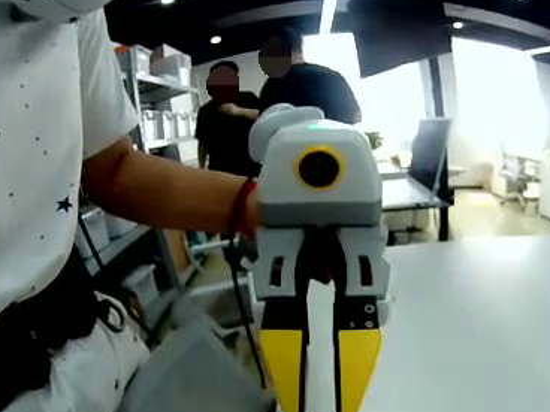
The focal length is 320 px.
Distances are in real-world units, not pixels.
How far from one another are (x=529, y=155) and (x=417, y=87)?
188.3 cm

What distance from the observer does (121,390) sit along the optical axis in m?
0.226

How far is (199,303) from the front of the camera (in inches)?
45.51

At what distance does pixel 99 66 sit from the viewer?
29.7 centimetres

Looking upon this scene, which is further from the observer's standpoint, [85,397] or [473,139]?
[473,139]

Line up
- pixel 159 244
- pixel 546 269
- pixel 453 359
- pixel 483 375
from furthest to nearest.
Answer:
pixel 159 244
pixel 546 269
pixel 453 359
pixel 483 375

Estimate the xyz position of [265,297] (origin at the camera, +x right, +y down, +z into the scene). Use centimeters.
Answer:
(-0.5, 4.7, 15.9)

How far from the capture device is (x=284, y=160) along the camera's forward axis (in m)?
0.185

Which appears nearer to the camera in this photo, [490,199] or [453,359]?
[453,359]

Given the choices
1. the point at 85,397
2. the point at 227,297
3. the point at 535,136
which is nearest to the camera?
the point at 85,397

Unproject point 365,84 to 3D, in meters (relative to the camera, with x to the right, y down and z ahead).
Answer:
(1.211, -1.806, 4.202)

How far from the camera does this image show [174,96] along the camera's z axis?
3.207 metres

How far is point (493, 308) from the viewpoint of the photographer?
1.532ft

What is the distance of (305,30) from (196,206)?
466.2cm

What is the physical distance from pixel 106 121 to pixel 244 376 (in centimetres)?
35.8

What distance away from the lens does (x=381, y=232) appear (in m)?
0.194

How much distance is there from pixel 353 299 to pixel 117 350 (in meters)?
0.213

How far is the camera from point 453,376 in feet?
1.108

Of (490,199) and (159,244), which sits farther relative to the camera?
(490,199)

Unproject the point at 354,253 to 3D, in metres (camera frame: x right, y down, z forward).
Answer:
(0.047, 0.027, 0.180)

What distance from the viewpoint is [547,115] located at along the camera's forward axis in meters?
3.644

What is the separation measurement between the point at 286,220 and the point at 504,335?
45.7 cm

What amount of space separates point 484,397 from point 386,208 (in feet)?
2.053
